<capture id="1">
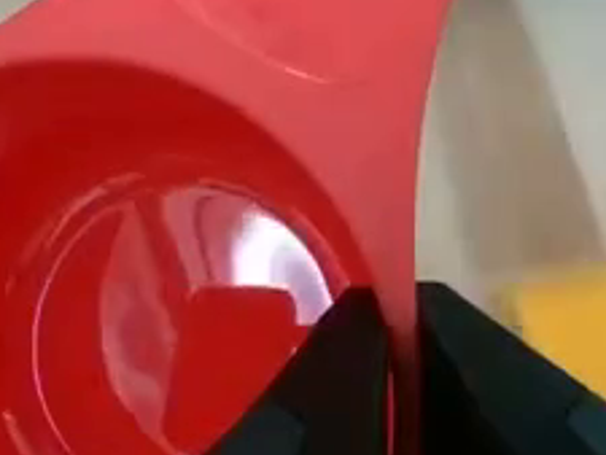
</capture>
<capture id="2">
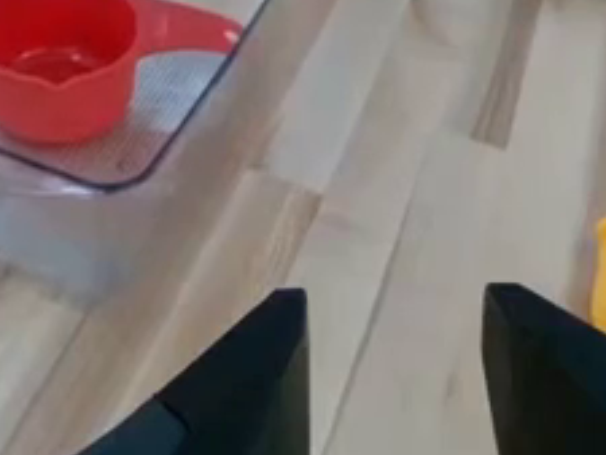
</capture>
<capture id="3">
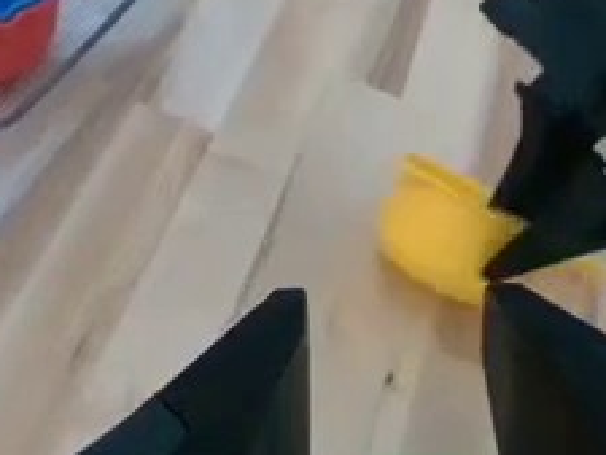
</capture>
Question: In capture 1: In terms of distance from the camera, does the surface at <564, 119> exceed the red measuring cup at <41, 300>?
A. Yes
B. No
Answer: A.

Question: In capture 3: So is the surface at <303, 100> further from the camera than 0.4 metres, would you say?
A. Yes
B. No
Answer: A.

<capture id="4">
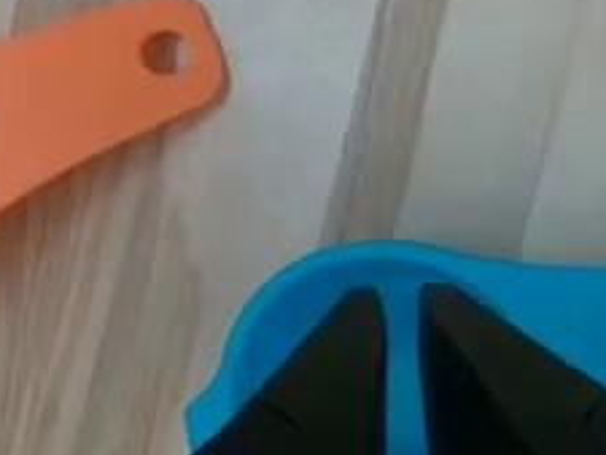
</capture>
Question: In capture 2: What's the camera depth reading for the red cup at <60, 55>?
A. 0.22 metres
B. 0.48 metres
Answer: B.

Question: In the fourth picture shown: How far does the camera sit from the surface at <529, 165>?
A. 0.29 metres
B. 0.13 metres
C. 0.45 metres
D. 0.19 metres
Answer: D.

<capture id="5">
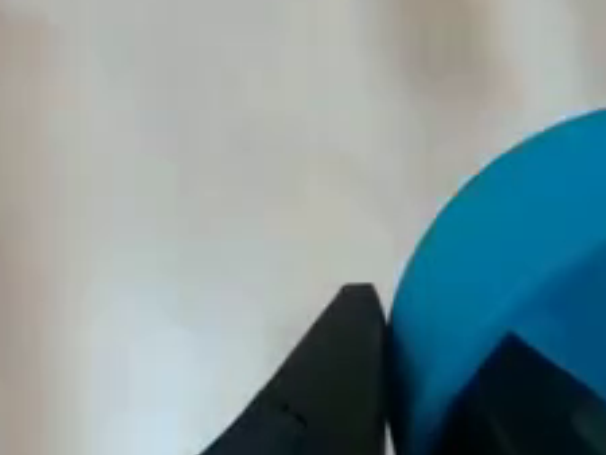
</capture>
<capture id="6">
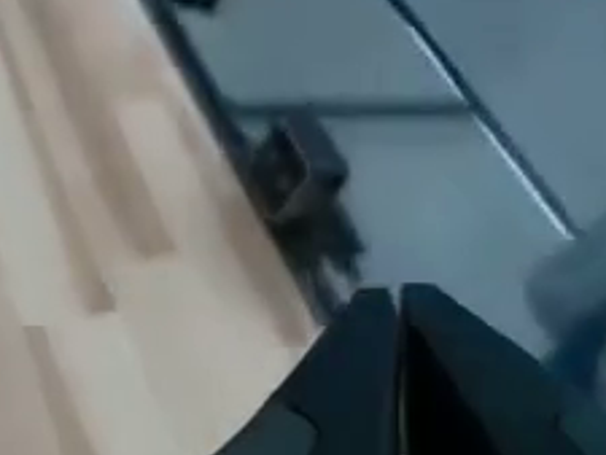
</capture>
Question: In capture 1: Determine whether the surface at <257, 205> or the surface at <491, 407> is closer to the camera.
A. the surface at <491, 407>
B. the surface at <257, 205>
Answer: A.

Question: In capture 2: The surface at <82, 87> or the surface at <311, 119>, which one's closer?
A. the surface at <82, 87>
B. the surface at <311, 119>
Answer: A.

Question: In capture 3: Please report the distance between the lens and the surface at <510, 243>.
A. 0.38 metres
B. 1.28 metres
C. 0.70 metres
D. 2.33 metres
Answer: A.

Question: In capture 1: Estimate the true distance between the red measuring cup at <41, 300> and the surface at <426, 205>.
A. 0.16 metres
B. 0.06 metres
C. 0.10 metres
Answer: A.

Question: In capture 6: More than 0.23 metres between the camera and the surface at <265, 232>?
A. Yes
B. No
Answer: A.

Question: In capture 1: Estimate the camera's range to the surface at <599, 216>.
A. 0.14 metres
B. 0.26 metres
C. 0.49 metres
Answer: B.

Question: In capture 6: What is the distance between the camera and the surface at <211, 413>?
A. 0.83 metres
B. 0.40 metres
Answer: B.

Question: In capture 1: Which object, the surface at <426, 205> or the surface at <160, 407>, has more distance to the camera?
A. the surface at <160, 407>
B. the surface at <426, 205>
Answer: B.

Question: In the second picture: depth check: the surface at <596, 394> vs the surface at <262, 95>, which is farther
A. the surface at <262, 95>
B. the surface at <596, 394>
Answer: A.

